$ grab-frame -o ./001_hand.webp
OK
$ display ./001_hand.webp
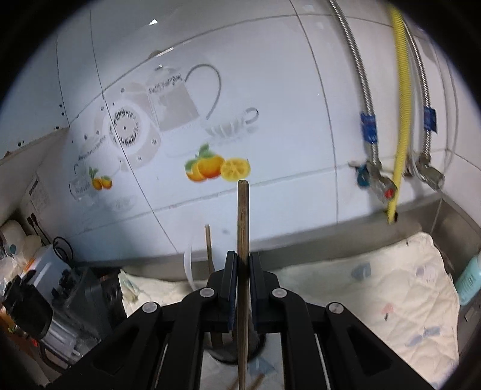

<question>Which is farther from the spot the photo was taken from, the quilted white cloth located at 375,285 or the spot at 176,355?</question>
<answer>The more distant is the quilted white cloth located at 375,285.</answer>
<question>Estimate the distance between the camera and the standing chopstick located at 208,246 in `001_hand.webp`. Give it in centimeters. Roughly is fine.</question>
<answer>Maybe 35 centimeters.</answer>
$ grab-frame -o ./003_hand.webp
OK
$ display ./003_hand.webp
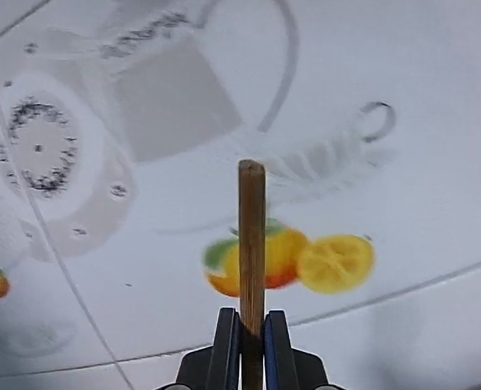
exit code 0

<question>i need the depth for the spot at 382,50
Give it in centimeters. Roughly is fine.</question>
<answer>I'd estimate 18 centimeters.</answer>
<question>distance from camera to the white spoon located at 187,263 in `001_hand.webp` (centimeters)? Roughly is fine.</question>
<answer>Around 35 centimeters.</answer>
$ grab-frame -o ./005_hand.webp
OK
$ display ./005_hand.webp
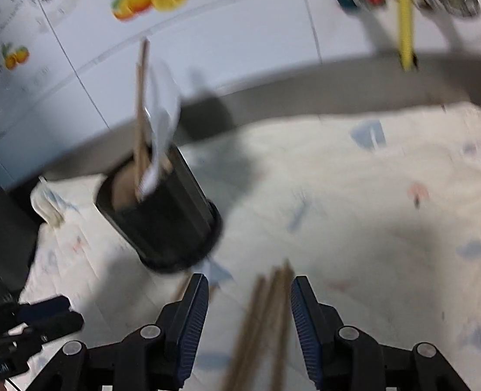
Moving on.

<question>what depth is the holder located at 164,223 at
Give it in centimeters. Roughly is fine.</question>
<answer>Estimated at 24 centimeters.</answer>
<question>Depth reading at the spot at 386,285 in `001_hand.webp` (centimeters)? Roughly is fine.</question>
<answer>Roughly 25 centimeters from the viewpoint.</answer>
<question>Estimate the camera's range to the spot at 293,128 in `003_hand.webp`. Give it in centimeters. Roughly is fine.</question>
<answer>It's about 20 centimeters away.</answer>
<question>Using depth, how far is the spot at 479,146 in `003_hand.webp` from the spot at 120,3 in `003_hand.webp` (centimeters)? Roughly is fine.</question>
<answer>Roughly 22 centimeters in a straight line.</answer>
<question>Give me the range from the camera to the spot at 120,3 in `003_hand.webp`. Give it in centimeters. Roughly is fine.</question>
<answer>19 centimeters, roughly.</answer>
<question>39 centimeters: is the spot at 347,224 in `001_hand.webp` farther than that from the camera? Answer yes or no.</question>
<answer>No.</answer>
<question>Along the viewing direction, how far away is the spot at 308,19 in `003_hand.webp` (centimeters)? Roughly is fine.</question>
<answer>The depth is 19 centimeters.</answer>
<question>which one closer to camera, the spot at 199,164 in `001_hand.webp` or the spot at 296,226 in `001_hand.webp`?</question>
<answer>The spot at 199,164 in `001_hand.webp` is closest.</answer>
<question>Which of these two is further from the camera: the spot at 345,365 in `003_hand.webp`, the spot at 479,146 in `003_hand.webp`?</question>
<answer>I think the spot at 345,365 in `003_hand.webp`.</answer>
